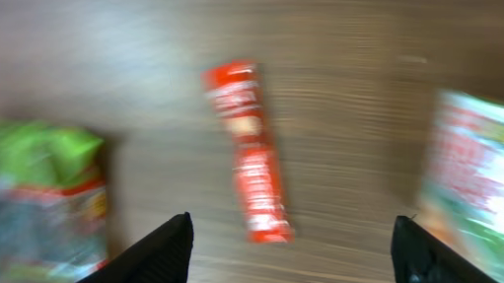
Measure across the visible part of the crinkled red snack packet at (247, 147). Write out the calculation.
Physical size ≈ 15.7 cm
Edge pixels: (228, 64), (269, 241)
Size in pixels = sqrt((269 - 228)^2 + (241 - 64)^2) = 182 px
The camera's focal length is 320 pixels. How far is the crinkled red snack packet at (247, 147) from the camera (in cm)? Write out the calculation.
Distance = focal length * physical size / size in pixels = 320 * 15.7 / 182 = 27.6 cm
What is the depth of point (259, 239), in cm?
27.9
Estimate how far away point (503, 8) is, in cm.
23.3
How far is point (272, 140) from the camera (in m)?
0.271
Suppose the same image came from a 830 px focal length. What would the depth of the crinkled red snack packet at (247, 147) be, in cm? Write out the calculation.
Distance = focal length * physical size / size in pixels = 830 * 15.7 / 182 = 71.6 cm
